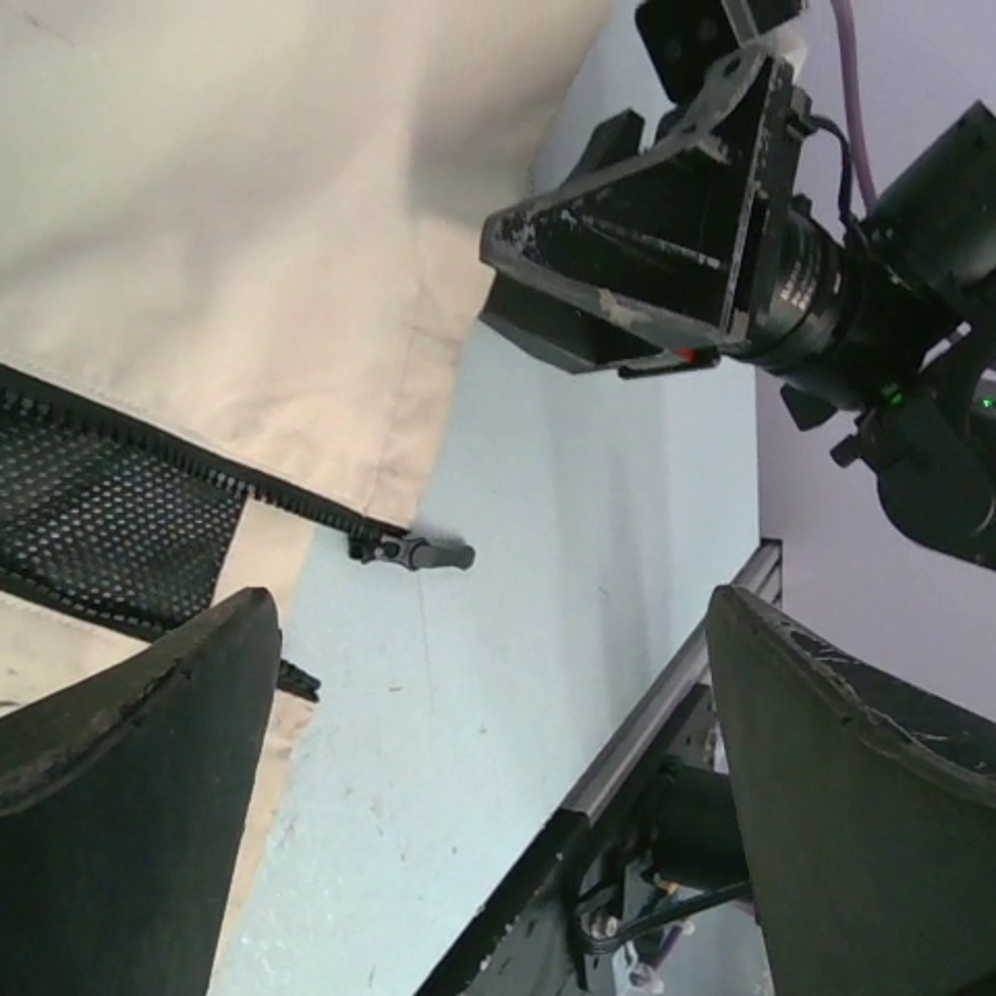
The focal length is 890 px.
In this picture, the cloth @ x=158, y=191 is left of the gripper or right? left
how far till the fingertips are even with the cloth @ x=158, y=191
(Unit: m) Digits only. 0.093
